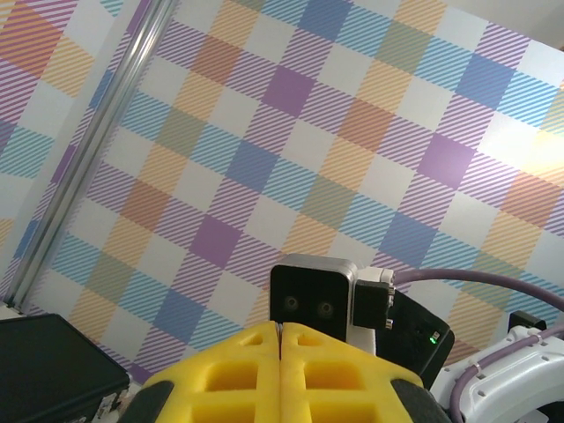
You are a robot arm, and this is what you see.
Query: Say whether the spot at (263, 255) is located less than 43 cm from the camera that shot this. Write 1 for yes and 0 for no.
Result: 0
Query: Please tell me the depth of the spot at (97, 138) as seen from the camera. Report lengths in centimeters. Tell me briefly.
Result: Approximately 74.1 cm.
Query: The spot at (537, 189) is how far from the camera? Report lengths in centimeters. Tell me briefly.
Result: 66.8 cm or so.
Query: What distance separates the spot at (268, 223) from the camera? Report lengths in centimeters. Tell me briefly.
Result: About 72.1 cm from the camera.
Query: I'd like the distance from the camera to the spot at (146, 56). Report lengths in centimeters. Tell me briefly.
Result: Maybe 75.6 cm.
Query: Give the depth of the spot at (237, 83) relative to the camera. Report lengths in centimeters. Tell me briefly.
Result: That's 74.2 cm.
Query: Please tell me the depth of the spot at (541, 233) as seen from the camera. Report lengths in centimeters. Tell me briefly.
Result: 66.2 cm from the camera.
